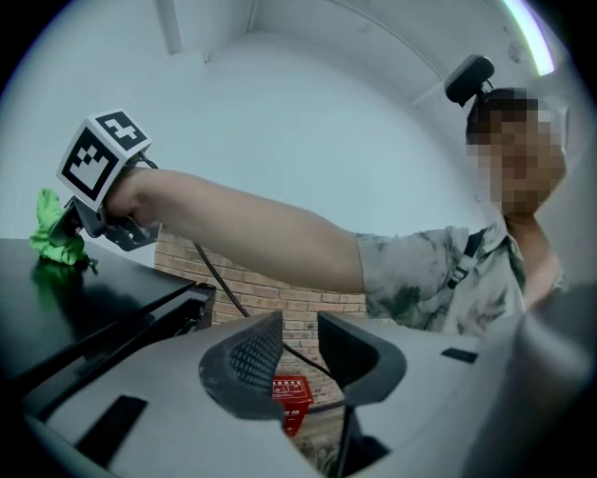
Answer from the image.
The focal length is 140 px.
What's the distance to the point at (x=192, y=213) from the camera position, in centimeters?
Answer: 12.5cm
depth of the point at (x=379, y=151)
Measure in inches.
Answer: 29.6in
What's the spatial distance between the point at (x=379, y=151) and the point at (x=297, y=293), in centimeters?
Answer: 98.7cm
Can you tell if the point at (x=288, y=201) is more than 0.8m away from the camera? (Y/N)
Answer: N
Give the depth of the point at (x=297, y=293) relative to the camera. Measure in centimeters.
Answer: 73.6cm
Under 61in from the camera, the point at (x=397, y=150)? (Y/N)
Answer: Y
